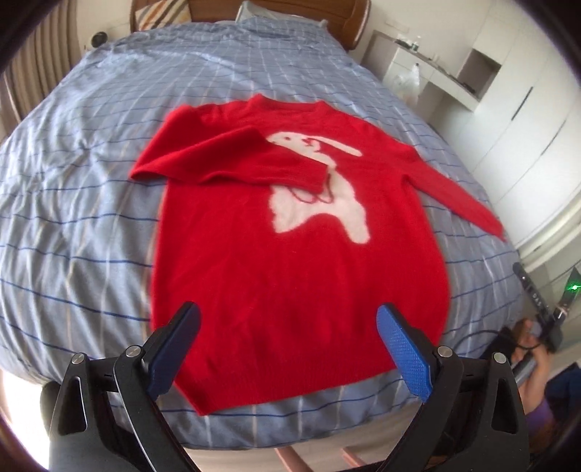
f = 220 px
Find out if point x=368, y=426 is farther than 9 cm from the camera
yes
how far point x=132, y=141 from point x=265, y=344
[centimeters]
About 32.6 cm apart.
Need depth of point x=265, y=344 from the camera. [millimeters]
Close to 168 mm.
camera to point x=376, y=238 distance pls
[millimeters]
Roughly 240 mm.
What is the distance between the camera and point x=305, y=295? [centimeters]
Roughly 19.3 cm.
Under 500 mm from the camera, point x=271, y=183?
yes
